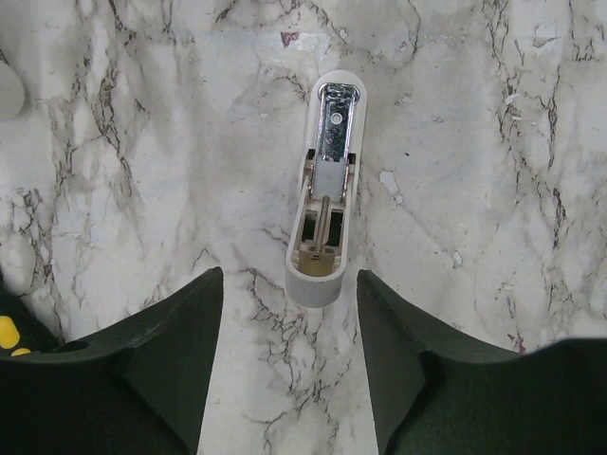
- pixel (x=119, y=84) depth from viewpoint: 19.5 cm
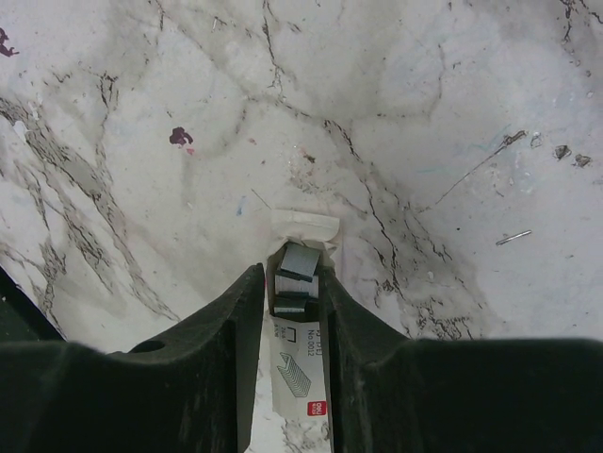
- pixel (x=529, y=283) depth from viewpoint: 14.3 cm
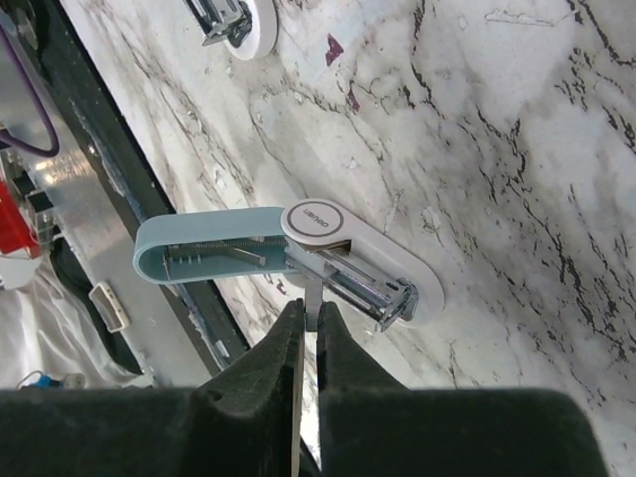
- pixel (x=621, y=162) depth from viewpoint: 9.3 cm
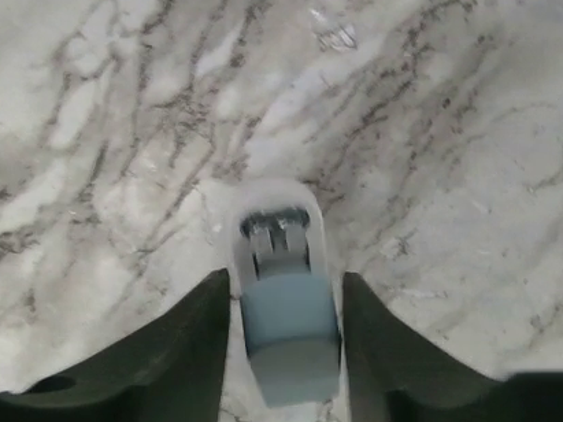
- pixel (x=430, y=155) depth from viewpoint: 17.1 cm
